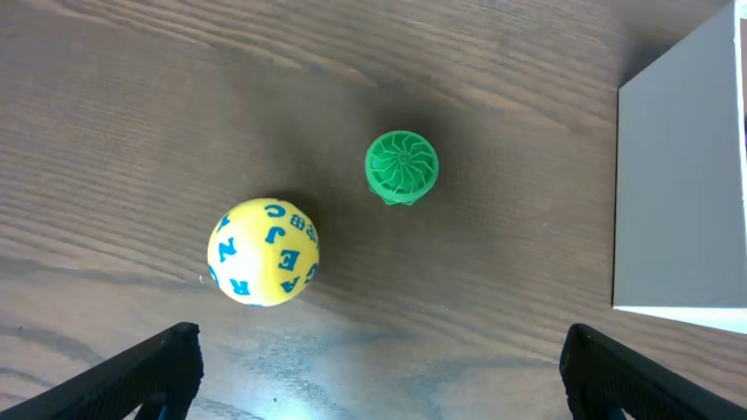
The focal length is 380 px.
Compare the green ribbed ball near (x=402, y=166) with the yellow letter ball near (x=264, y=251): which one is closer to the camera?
the yellow letter ball

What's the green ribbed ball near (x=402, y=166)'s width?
approximately 2.0 in

